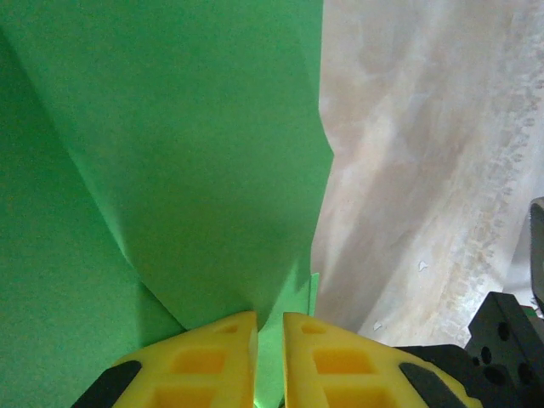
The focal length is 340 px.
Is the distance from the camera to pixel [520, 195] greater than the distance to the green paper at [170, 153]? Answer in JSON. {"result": true}
